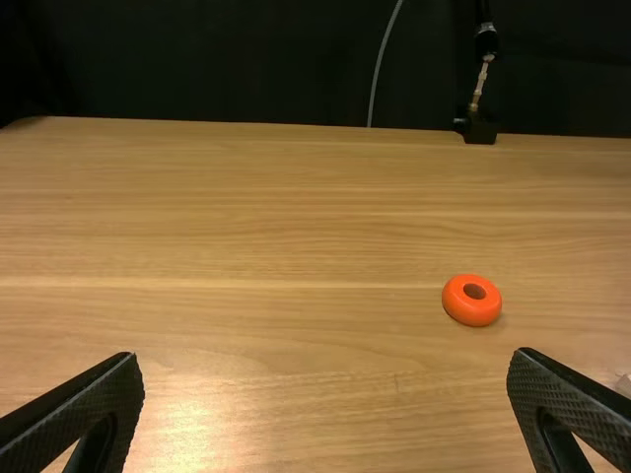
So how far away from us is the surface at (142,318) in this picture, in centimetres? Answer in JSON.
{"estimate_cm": 27.4}
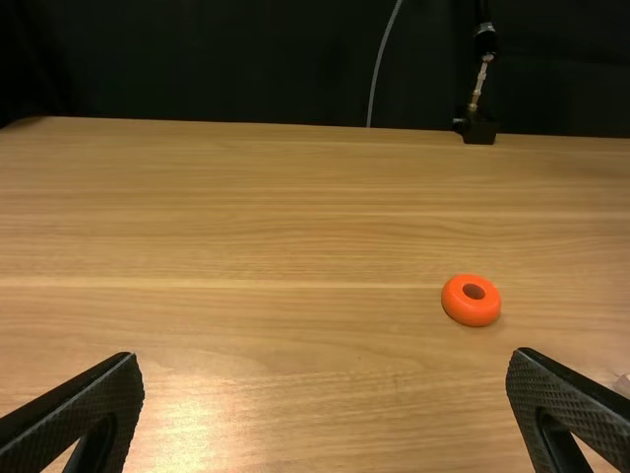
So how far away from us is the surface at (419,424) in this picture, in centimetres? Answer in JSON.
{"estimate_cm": 22.3}
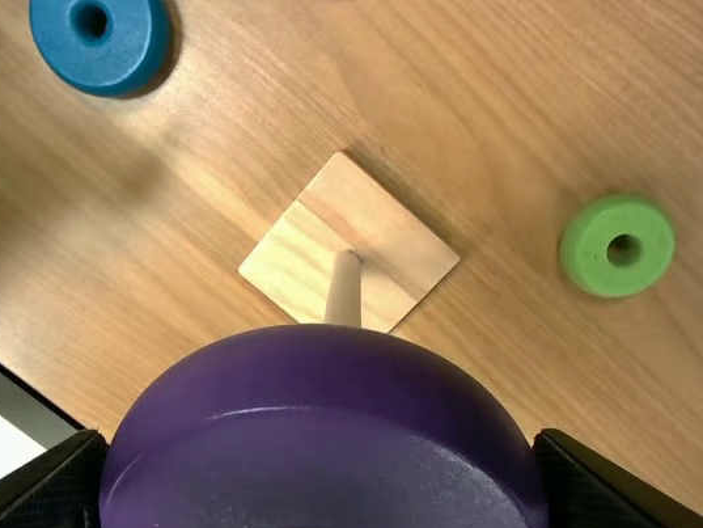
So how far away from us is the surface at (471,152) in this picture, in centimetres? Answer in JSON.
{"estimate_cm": 26.9}
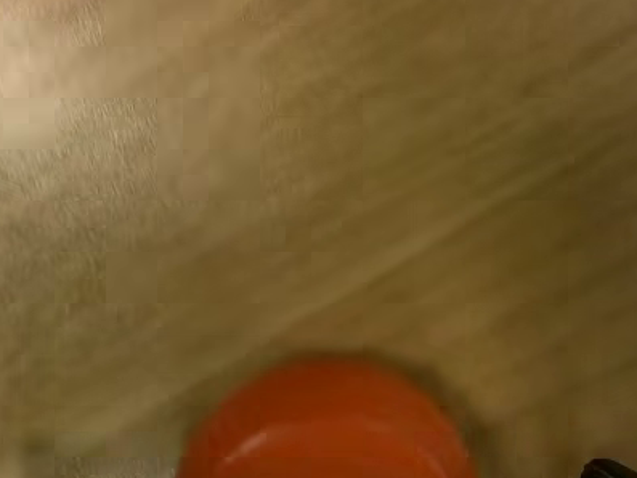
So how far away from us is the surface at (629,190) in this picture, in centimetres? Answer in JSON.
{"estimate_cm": 9.2}
